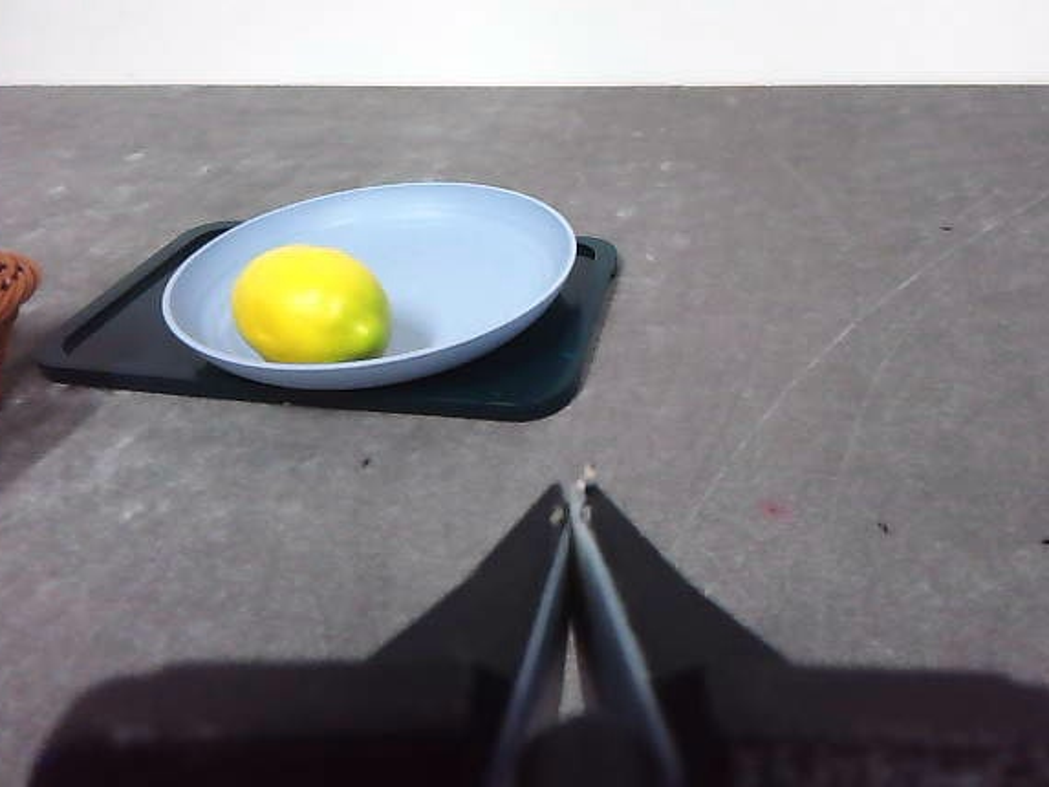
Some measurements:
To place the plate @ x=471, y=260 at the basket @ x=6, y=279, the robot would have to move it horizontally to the left in the image.
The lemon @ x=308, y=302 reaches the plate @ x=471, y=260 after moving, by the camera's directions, 5.2 centimetres to the right, 2.9 centimetres up and 11.6 centimetres forward.
